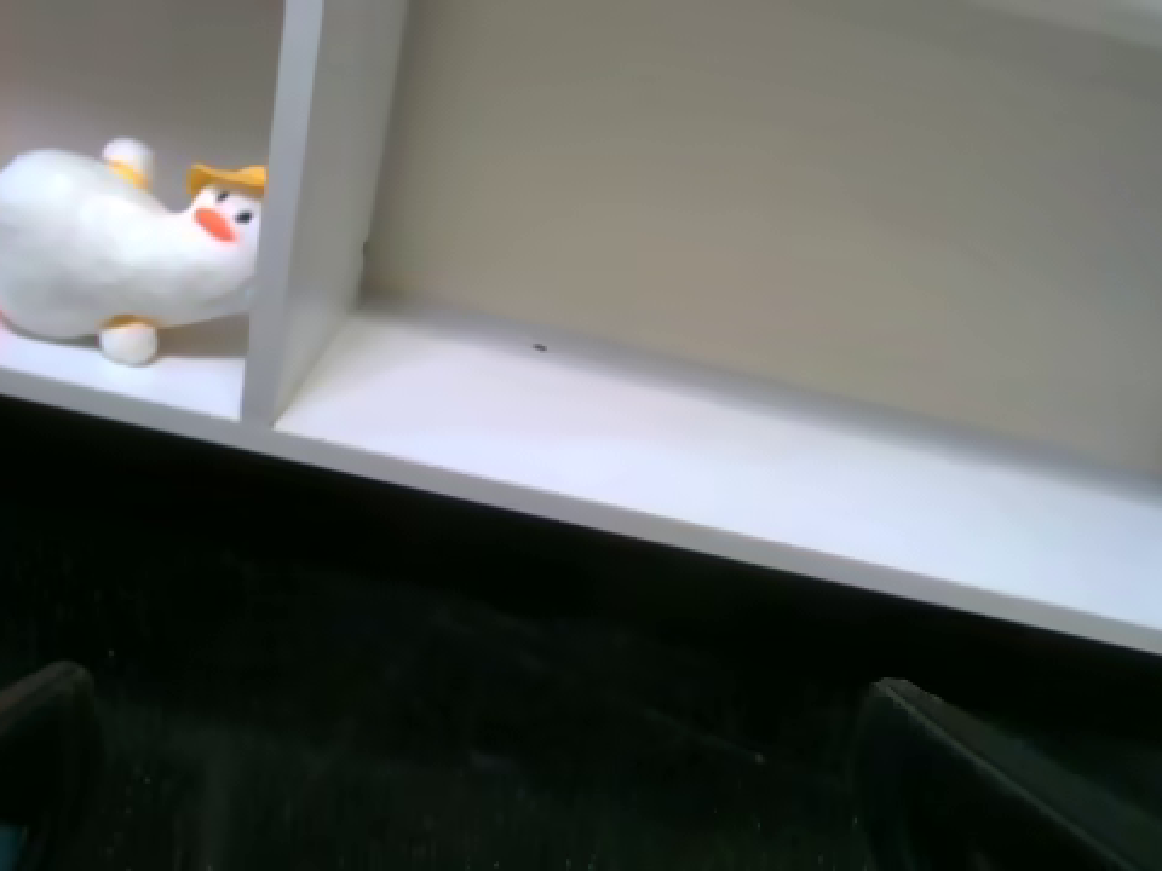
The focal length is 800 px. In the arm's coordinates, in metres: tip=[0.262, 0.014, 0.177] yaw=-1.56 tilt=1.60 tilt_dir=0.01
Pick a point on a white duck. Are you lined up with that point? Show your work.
White duck: pixel (105, 243)
Going straight down, the gripper lands: below the picture
Gap right in the picture ≈ -0.147 m
Gap up in the picture ≈ 0.235 m
Picture right, in the arm's axes = (cos(yaw), sin(yaw)) = (cos(-1.56), sin(-1.56)) = (0.011, -1.000)
Picture up, in the arm's axes = (-sin(yaw), cos(yaw)) = (1.000, 0.011)
Move = gap right × picture right + gap up × picture up = -0.147 × (0.011, -1.000) + 0.235 × (1.000, 0.011) = (0.233, 0.150) m
Target = tip + move = (0.262, 0.014) + (0.233, 0.150) = (0.495, 0.164) m
Distance to move = √(0.233² + 0.150²) = 0.277 m
Lined up (within 0.02 m)? 0.277 ≥ 0.02, so no
